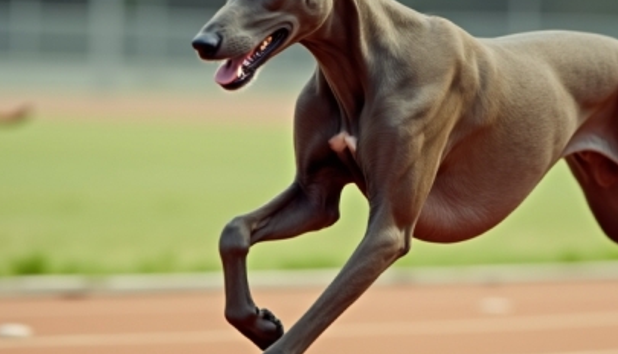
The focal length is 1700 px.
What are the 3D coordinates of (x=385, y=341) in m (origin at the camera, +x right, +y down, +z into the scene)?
(0.46, 1.00, 10.32)

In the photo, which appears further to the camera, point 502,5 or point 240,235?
point 502,5

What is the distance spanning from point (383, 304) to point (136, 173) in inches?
437

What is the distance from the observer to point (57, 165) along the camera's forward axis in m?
23.6

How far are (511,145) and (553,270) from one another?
6746mm

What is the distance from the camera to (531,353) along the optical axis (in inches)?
391

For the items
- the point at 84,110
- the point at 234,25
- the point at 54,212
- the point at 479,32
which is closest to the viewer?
the point at 234,25

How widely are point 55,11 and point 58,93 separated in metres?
8.78

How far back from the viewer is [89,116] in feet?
116

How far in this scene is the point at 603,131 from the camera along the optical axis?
7.34m

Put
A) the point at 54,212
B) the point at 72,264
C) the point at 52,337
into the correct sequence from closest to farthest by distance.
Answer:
the point at 52,337, the point at 72,264, the point at 54,212

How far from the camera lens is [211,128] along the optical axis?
1322 inches

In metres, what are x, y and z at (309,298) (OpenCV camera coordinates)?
(0.00, 0.85, 11.97)

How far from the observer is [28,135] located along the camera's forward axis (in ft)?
97.7

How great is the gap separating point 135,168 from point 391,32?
17042 mm

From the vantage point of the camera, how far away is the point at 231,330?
1058 cm

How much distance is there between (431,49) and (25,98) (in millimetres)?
35130

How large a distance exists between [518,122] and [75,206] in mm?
11787

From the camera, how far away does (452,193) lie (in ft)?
22.4

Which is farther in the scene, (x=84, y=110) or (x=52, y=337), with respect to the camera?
(x=84, y=110)

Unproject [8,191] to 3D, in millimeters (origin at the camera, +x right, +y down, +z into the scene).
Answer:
(-3445, 165, 19686)

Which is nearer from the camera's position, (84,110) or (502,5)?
(84,110)

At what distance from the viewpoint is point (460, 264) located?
46.4ft
